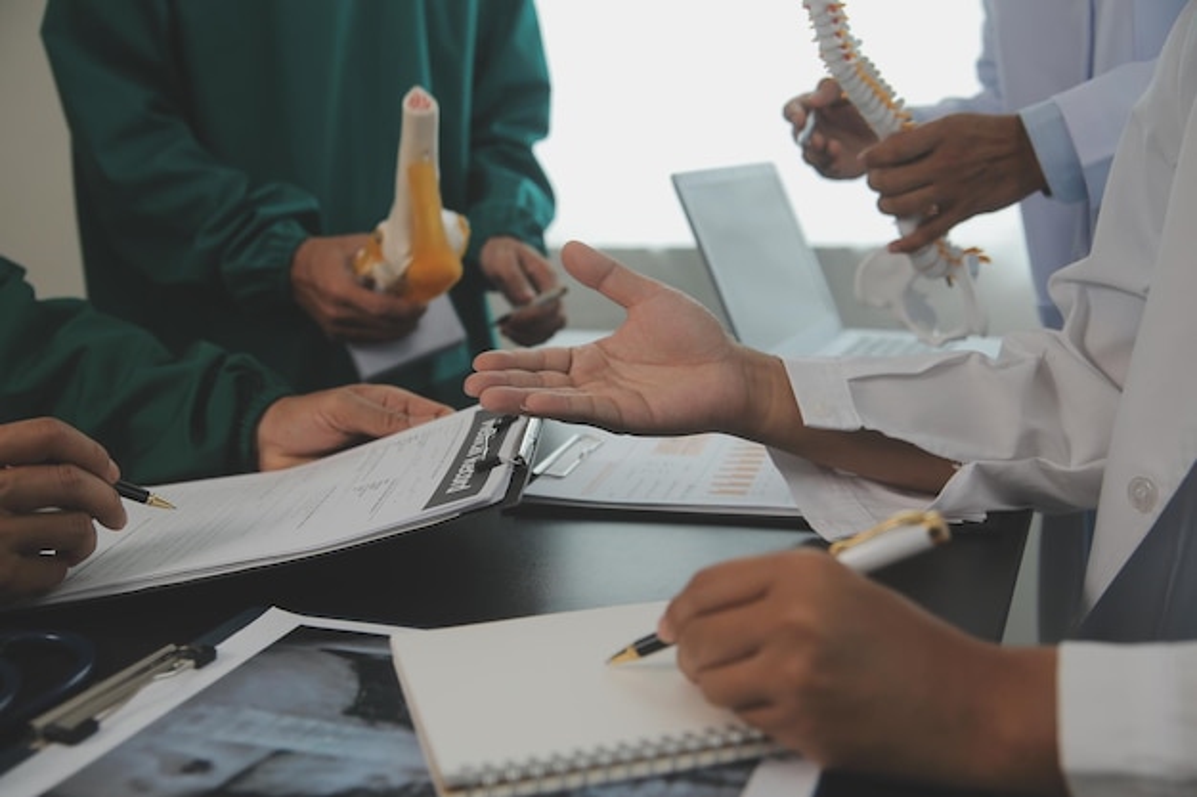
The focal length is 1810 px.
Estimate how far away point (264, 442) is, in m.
1.115
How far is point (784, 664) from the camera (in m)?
0.717
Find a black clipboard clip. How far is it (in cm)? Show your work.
Position in the image: (113, 694)
Edge pixels: (27, 742), (209, 645)
Size in the image = √((209 − 27)² + (742 − 645)²) = 206 px
Real size ≈ 8.8 cm
Distance from the camera = focal length × real size / size in the image = 1810 × 8.8 / 206 = 77.3 cm
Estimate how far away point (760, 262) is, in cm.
152.2
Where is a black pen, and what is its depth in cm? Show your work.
Position in the image: (848, 553)
Edge pixels: (607, 660), (943, 522)
Size in the image = √((943 − 607)² + (660 − 522)²) = 363 px
Real size ≈ 15.1 cm
Distance from the camera = focal length × real size / size in the image = 1810 × 15.1 / 363 = 75.3 cm
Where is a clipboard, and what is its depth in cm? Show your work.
Position in the image: (308, 505)
Edge pixels: (21, 604), (538, 436)
Size in the image = √((538 − 21)² + (604 − 436)²) = 544 px
Real size ≈ 28.1 cm
Distance from the camera = focal length × real size / size in the image = 1810 × 28.1 / 544 = 93.5 cm
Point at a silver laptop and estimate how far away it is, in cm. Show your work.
Position in the image: (777, 270)
Edge pixels: (674, 174), (995, 354)
Size in the image = √((995 − 674)² + (354 − 174)²) = 368 px
Real size ≈ 31.1 cm
Distance from the camera = focal length × real size / size in the image = 1810 × 31.1 / 368 = 153.0 cm
